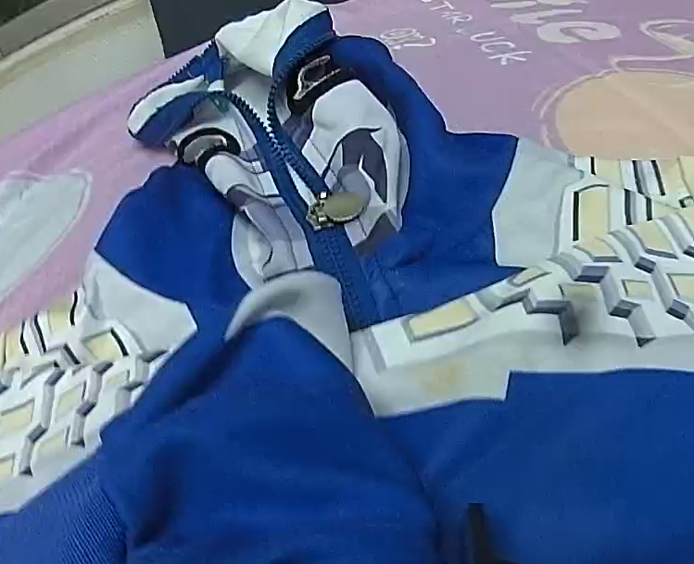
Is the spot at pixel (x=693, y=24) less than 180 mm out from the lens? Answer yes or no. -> no
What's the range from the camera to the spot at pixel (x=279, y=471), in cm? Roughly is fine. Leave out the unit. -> 11
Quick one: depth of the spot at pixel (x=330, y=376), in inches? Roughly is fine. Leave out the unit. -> 5
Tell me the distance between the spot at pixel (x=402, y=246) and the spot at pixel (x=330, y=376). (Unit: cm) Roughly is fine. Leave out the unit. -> 7
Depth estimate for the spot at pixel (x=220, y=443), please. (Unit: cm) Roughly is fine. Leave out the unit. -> 11
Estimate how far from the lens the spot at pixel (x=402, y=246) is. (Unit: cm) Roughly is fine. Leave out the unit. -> 19
